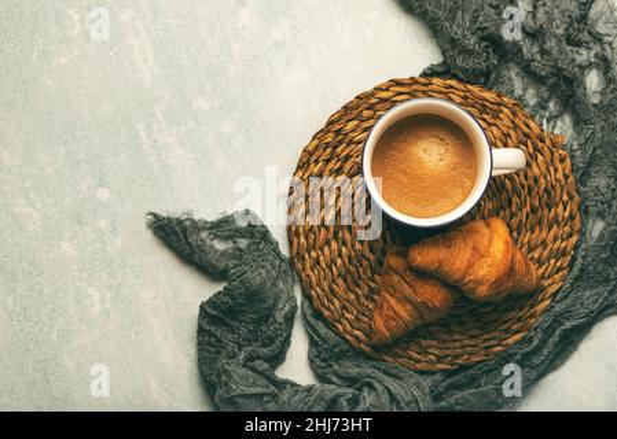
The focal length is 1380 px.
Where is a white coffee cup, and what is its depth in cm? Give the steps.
Location: (473, 132)
Edge pixels: (364, 151), (525, 163)
Size in the image = √((525 − 364)² + (163 − 151)²) = 161 px
Actual size ≈ 11.8 cm
Distance = focal length × actual size ÷ size in the image = 1380 × 11.8 ÷ 161 = 101.1 cm
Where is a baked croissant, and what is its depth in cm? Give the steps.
Location: (477, 261)
Edge pixels: (410, 247), (537, 275)
Size in the image = √((537 − 410)² + (275 − 247)²) = 130 px
Actual size ≈ 9.6 cm
Distance = focal length × actual size ÷ size in the image = 1380 × 9.6 ÷ 130 = 101.9 cm
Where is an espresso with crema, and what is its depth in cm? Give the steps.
Location: (425, 166)
Edge pixels: (384, 133), (466, 198)
Size in the image = √((466 − 384)² + (198 − 133)²) = 105 px
Actual size ≈ 7.8 cm
Distance = focal length × actual size ÷ size in the image = 1380 × 7.8 ÷ 105 = 102.5 cm
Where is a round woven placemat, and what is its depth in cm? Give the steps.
Location: (505, 199)
Edge pixels: (301, 279), (573, 180)
Size in the image = √((573 − 301)² + (279 − 180)²) = 289 px
Actual size ≈ 22.4 cm
Distance = focal length × actual size ÷ size in the image = 1380 × 22.4 ÷ 289 = 107.0 cm
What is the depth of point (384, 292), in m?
1.058
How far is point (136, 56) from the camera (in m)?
1.131
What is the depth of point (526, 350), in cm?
107.8
